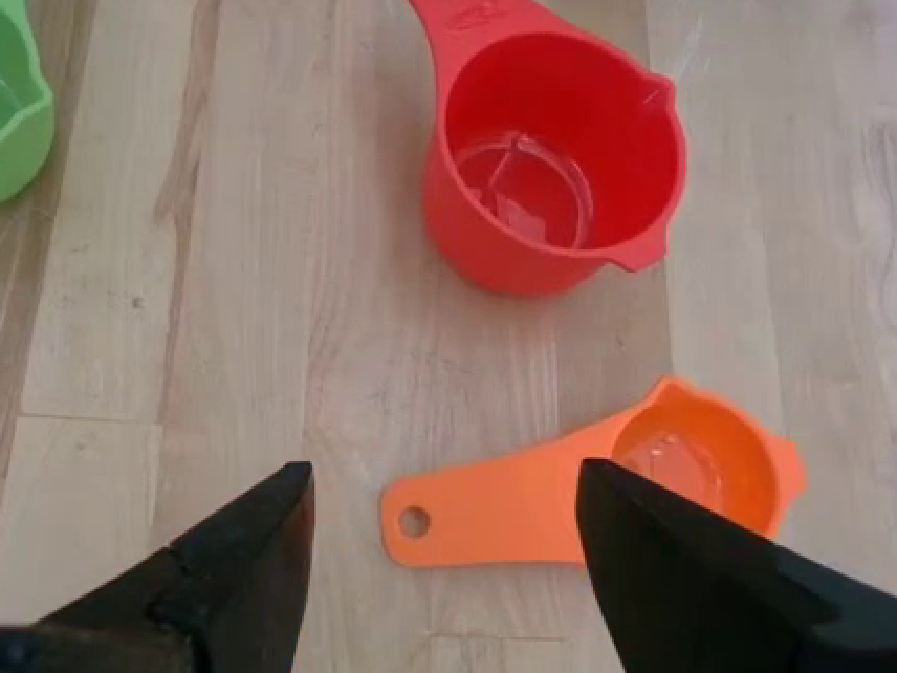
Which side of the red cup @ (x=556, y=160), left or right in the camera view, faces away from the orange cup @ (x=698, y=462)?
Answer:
left
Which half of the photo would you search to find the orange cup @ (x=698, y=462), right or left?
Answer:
right
